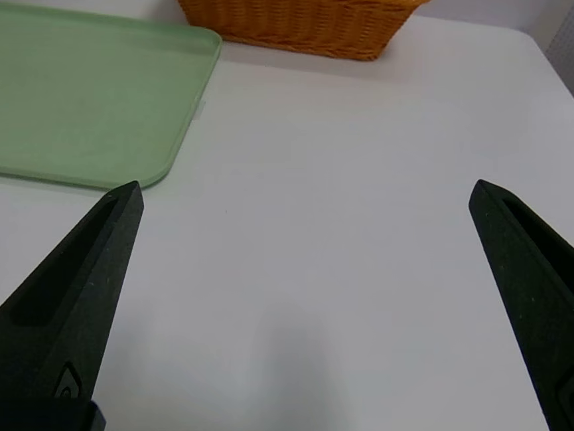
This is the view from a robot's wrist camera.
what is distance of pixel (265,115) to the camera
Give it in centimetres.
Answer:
40.5 cm.
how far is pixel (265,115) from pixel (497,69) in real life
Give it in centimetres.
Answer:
31.5 cm.
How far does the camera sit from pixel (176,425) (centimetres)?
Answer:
20.6 cm.
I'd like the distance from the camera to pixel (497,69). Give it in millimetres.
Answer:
534 mm.
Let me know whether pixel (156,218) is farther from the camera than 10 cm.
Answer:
Yep.
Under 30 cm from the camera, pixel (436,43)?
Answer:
Nope.
